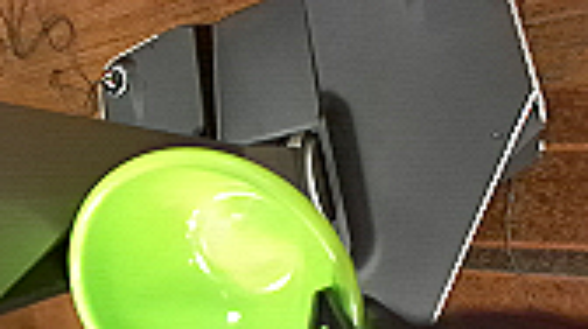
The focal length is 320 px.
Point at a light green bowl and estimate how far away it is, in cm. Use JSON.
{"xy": [211, 246], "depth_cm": 16.3}
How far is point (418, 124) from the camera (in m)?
0.367
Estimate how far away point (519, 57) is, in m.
0.333
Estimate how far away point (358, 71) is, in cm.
39.8
